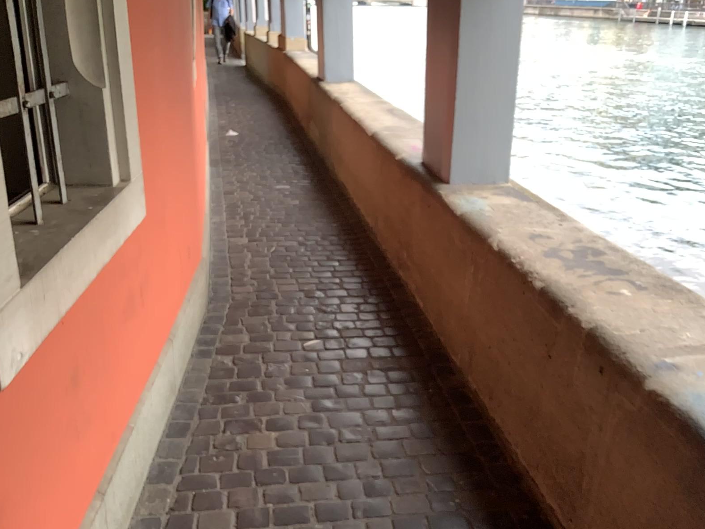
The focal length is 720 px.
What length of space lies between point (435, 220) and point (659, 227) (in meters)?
0.93

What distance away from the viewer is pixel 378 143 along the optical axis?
4.19 metres

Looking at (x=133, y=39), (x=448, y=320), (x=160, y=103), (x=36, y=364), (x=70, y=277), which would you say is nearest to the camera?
(x=36, y=364)

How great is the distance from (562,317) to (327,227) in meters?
2.64

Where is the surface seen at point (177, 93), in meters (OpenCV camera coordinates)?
(-0.62, -0.61, 2.57)

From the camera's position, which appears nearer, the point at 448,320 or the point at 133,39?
the point at 133,39

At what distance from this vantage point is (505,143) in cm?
309

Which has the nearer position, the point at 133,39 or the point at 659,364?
the point at 659,364

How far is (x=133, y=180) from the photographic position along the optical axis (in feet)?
6.38

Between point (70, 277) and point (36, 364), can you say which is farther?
point (70, 277)

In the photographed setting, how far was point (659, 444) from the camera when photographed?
1473 mm

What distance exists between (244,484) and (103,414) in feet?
1.75

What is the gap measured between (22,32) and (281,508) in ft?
4.48

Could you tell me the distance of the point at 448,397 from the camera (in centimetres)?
259

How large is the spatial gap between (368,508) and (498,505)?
0.38 m

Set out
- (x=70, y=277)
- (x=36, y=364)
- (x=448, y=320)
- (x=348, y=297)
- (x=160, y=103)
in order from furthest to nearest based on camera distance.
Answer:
(x=348, y=297) → (x=448, y=320) → (x=160, y=103) → (x=70, y=277) → (x=36, y=364)

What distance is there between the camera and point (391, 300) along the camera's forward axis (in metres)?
3.38

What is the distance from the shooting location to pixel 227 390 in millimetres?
2600

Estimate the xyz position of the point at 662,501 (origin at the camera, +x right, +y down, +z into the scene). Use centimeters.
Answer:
(63, 48, 145)

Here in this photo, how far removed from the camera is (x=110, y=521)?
1.77 metres

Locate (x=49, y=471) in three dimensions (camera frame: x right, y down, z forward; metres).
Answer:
(-0.60, 0.41, 1.43)

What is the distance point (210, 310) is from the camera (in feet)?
10.6

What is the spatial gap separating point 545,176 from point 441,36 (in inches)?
29.0
